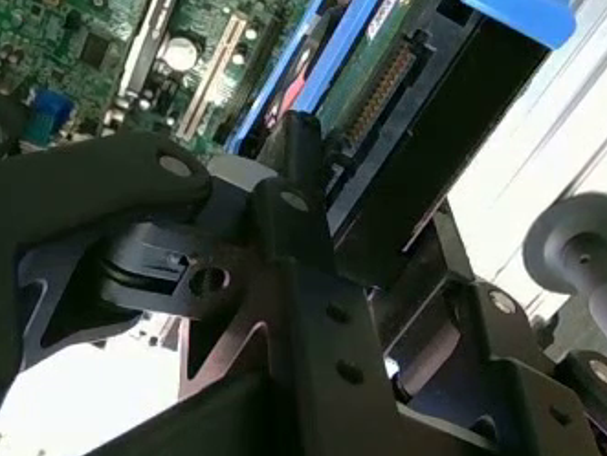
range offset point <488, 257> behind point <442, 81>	0.40 meters
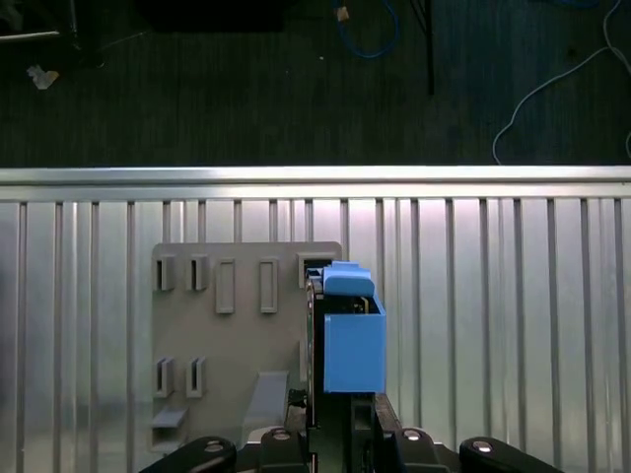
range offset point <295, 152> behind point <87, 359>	0.85 meters
